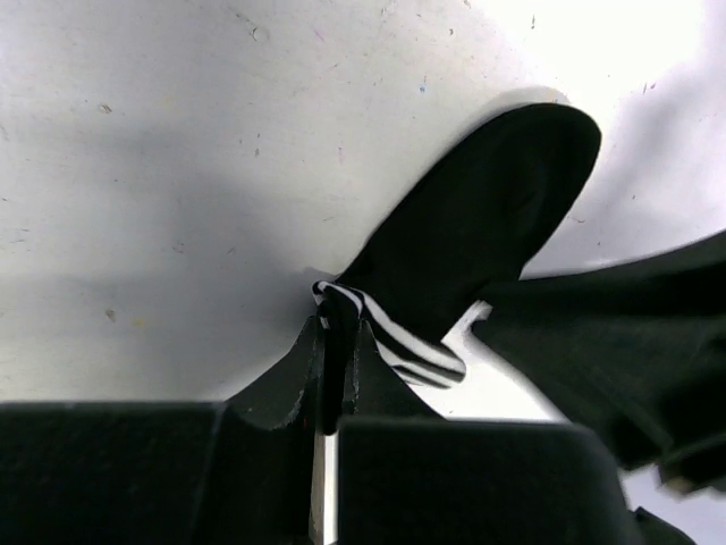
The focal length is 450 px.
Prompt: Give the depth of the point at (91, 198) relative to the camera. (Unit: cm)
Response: 9.7

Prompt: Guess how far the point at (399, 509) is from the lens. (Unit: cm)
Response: 3.0

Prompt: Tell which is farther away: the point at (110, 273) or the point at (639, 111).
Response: point at (639, 111)

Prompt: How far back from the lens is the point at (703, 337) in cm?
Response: 14.3

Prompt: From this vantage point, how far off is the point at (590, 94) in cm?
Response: 17.9

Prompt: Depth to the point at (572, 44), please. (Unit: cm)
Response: 15.8

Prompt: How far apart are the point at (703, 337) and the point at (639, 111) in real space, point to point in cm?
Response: 11.8

